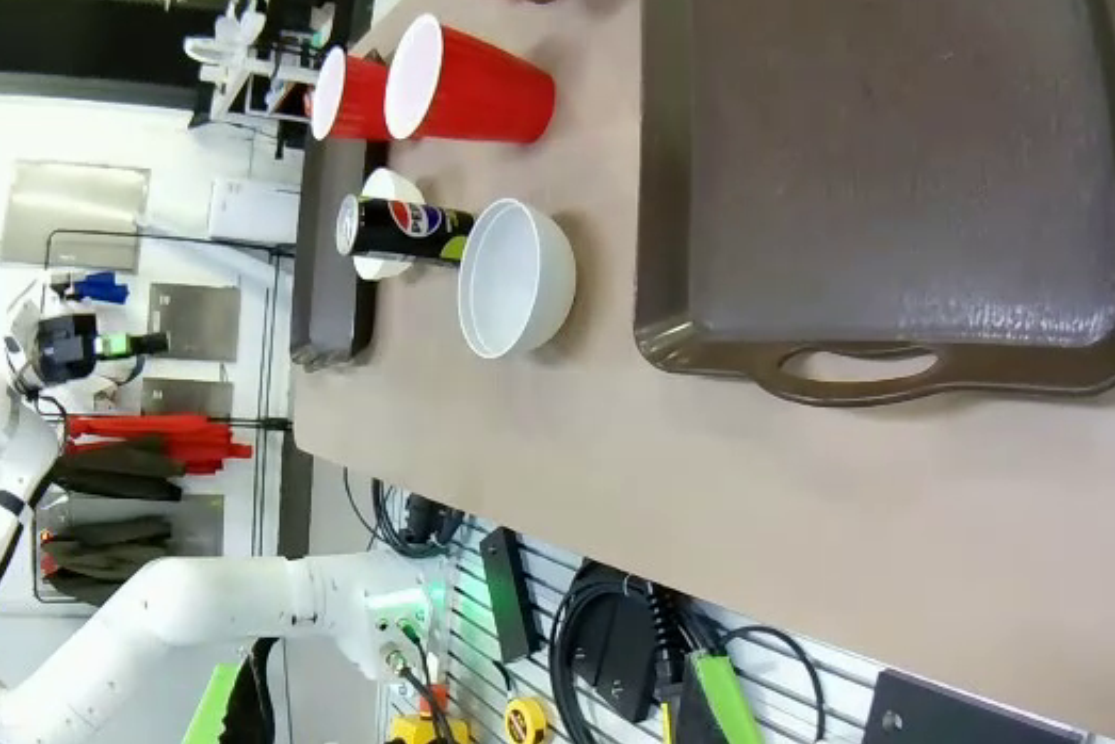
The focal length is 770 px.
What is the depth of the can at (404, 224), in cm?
65.1
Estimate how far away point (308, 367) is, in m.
1.036
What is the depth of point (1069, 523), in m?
0.230
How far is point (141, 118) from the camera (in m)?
3.528
